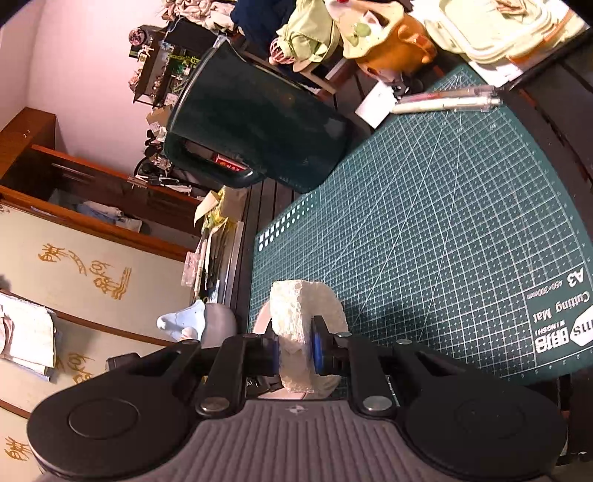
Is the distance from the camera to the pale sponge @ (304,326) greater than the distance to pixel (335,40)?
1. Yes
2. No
2
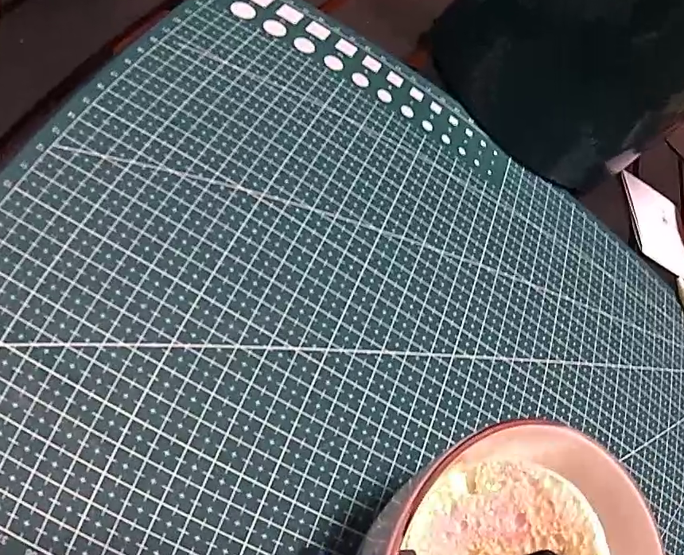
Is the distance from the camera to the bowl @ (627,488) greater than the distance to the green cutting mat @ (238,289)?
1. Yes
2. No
2
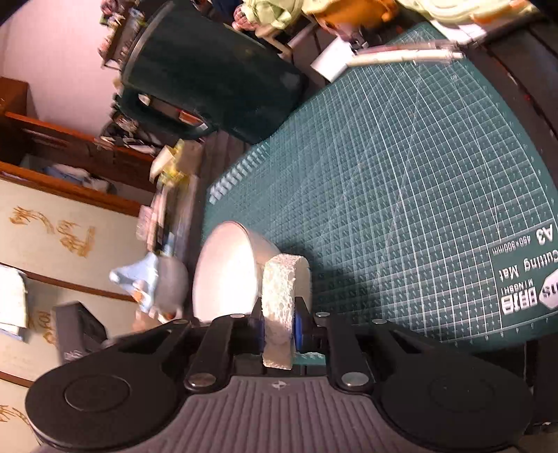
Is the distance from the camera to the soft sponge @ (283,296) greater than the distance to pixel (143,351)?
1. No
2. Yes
2
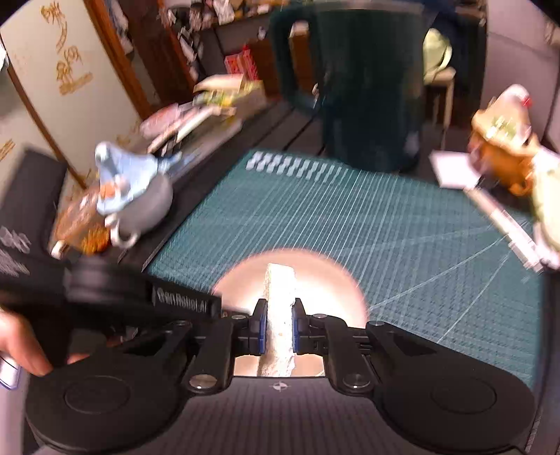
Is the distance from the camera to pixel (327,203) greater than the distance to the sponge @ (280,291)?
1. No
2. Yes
2
